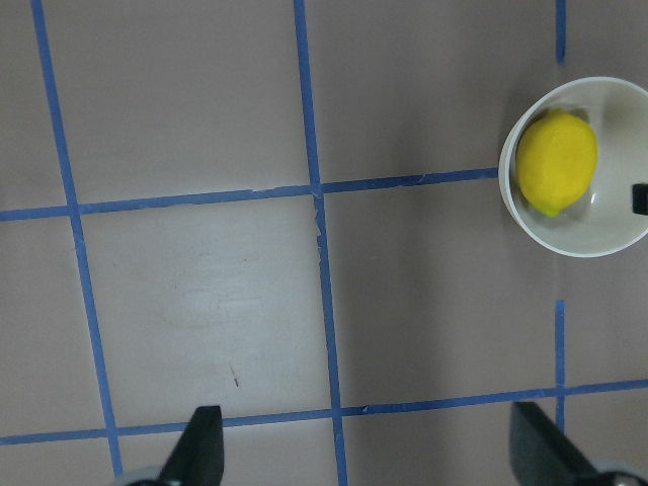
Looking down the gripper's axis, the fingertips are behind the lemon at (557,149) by 0.260 m.
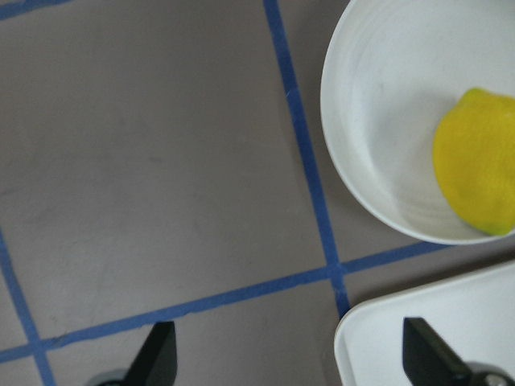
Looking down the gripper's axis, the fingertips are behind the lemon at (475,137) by 0.079 m.
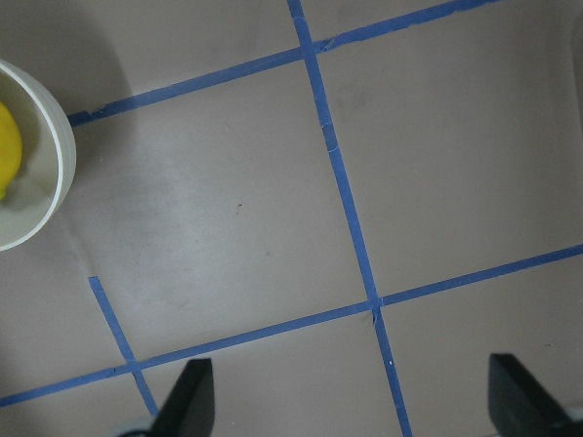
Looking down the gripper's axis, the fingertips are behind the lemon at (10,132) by 0.207 m.
